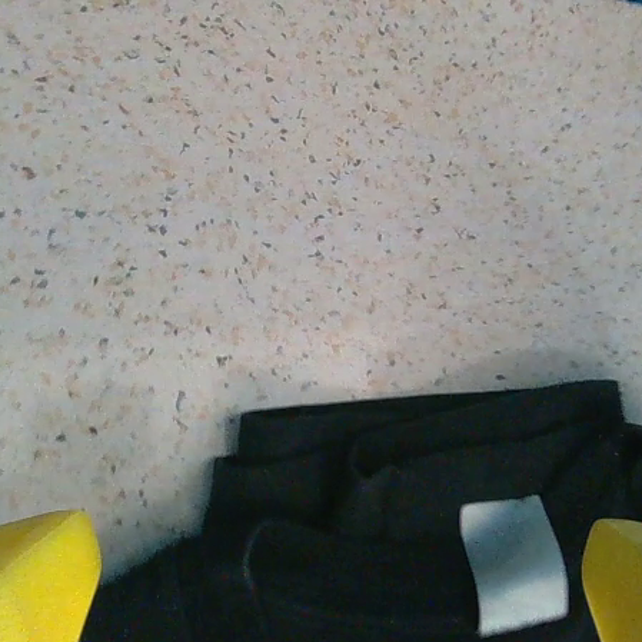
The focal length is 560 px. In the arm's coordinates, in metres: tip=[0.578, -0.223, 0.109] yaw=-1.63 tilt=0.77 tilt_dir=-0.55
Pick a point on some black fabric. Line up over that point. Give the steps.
Black fabric: at (323, 575)
Going straight down, the gripper lands at: (228, 502)
Offset right in the picture ≈ 0.028 m
Offset up in the picture ≈ -0.021 m
Picture right, in the arm's axes = (cos(yaw), sin(yaw)) = (cos(-1.63), sin(-1.63)) = (-0.059, -0.998)
Picture up, in the arm's axes = (-sin(yaw), cos(yaw)) = (0.998, -0.059)
Move = offset right · picture right + offset up · picture up = 0.028 · (-0.059, -0.998) + (-0.021) · (0.998, -0.059) = (-0.023, -0.027) m
New position = tip + move = (0.578, -0.223) + (-0.023, -0.027) = (0.555, -0.250) m
Length of the move = √((-0.023)² + (-0.027)²) = 0.035 m
Lined up to begin with (within 0.02 m)? 0.035 ≥ 0.02, so no
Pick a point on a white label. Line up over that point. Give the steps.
White label: at (508, 535)
Going straight down, the gripper lands at: (228, 502)
Offset right in the picture ≈ 0.096 m
Offset up in the picture ≈ -0.013 m
Picture right, in the arm's axes = (cos(yaw), sin(yaw)) = (cos(-1.63), sin(-1.63)) = (-0.059, -0.998)
Picture up, in the arm's axes = (-sin(yaw), cos(yaw)) = (0.998, -0.059)
Move = offset right · picture right + offset up · picture up = 0.096 · (-0.059, -0.998) + (-0.013) · (0.998, -0.059) = (-0.019, -0.095) m
New position = tip + move = (0.578, -0.223) + (-0.019, -0.095) = (0.559, -0.318) m
Length of the move = √((-0.019)² + (-0.095)²) = 0.097 m
Lined up to begin with (within 0.02 m)? 0.097 ≥ 0.02, so no
